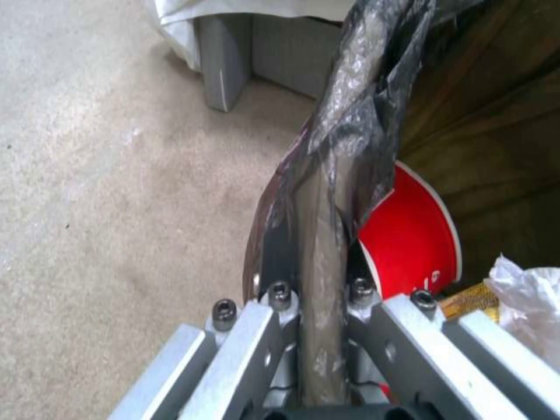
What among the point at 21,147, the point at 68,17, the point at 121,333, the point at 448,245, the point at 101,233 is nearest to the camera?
the point at 448,245

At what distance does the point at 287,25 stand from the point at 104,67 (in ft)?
1.596

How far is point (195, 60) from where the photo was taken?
2.054ft

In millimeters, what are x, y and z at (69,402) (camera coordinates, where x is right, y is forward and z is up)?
(-271, 360, -184)

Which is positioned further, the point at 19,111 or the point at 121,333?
the point at 19,111

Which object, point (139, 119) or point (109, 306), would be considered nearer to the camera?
point (109, 306)

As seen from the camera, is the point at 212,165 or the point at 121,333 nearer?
the point at 121,333

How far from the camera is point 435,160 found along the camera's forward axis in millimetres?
243

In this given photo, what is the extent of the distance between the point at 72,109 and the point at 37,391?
47.9cm

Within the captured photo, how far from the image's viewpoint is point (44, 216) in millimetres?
496

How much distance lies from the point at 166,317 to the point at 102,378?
0.320 feet

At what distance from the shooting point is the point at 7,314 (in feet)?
1.333

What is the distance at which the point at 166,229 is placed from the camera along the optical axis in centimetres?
50.3

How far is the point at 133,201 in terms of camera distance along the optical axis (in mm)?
528

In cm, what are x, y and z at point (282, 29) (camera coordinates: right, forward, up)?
(0.7, 65.8, 32.1)

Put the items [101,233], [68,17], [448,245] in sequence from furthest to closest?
1. [68,17]
2. [101,233]
3. [448,245]

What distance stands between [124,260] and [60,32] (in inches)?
26.40

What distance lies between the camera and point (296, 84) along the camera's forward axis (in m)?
0.722

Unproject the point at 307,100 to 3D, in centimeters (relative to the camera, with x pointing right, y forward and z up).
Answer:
(7.1, 72.4, 21.5)

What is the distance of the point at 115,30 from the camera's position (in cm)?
82.8

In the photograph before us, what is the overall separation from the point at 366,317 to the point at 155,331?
0.393m

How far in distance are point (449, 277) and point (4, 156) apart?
2.525 feet

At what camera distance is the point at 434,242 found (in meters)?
0.221
